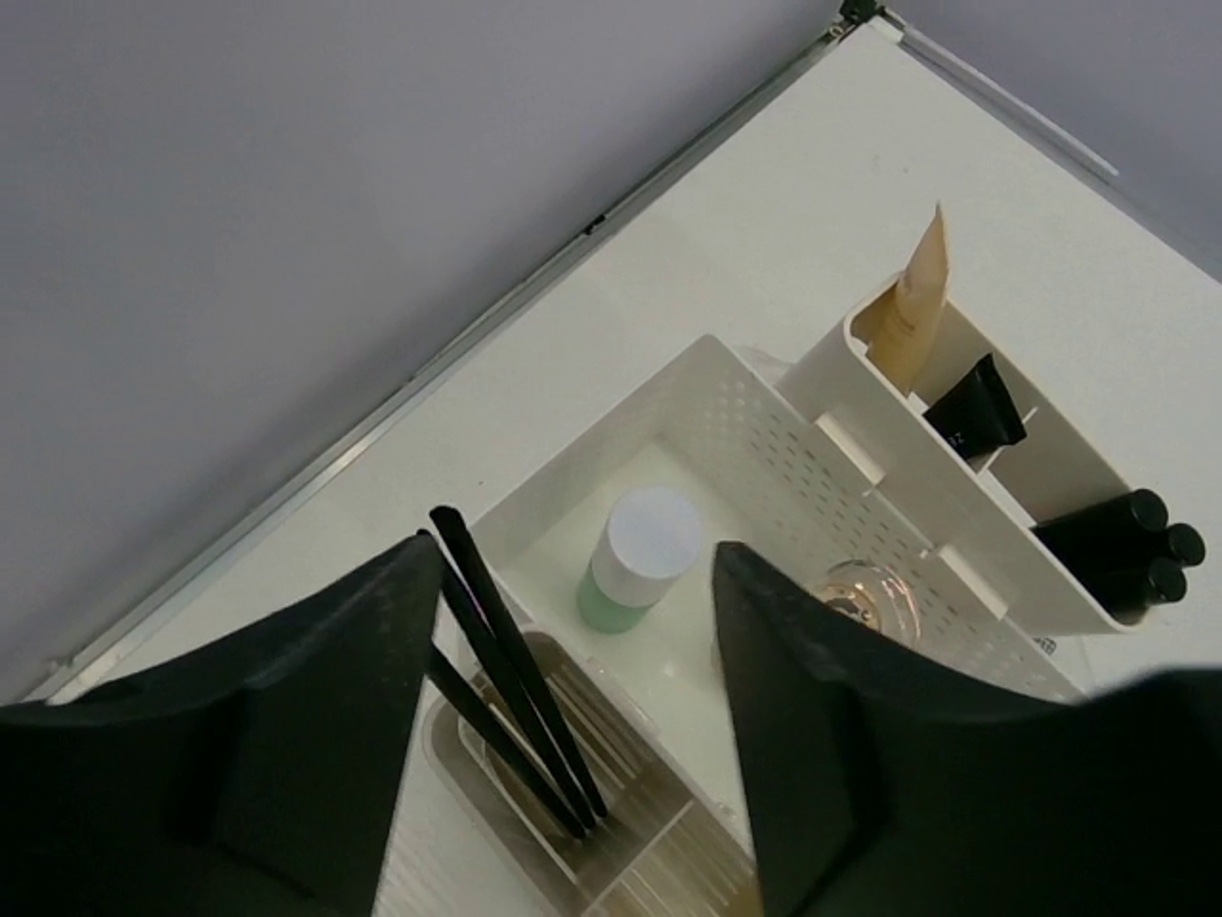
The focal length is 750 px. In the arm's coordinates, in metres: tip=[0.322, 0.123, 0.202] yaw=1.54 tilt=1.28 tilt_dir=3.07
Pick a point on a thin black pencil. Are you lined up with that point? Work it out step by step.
Thin black pencil: pixel (447, 520)
Spot straight below the gripper: (532, 676)
Error right in the picture ≈ -0.026 m
Error up in the picture ≈ 0.010 m
Picture right, in the arm's axes = (cos(yaw), sin(yaw)) = (cos(1.54), sin(1.54)) = (0.031, 1.000)
Picture up, in the arm's axes = (-sin(yaw), cos(yaw)) = (-1.000, 0.031)
Move = error right × picture right + error up × picture up = -0.026 × (0.031, 1.000) + 0.010 × (-1.000, 0.031) = (-0.011, -0.026) m
Goal = tip + move = (0.322, 0.123) + (-0.011, -0.026) = (0.311, 0.097) m
Distance to move = √((-0.011)² + (-0.026)²) = 0.028 m
Lined up (within 0.02 m)? 0.028 ≥ 0.02, so no
